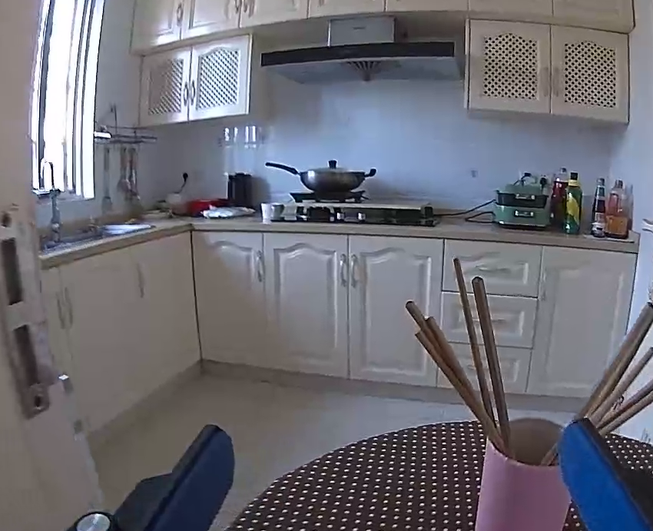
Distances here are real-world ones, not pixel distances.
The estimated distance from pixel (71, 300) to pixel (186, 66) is 5.0 feet.
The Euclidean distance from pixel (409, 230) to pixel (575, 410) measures 3.6 feet.
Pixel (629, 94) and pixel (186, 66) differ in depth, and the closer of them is pixel (629, 94).
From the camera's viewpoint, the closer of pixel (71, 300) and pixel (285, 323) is pixel (71, 300).
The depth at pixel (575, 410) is 6.0 feet.
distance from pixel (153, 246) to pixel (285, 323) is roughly 2.3 feet
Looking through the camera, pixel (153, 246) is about 6.7 feet away.
